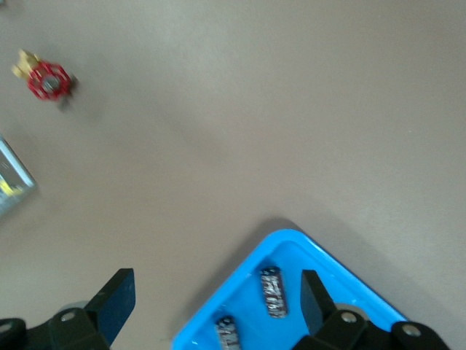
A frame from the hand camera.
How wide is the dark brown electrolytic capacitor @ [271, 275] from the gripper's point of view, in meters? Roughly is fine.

My estimate is 0.03 m.

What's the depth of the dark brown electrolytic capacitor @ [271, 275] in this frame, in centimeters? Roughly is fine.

I'd estimate 37 cm.

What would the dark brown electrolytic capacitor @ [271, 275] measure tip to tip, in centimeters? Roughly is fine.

6 cm or so.

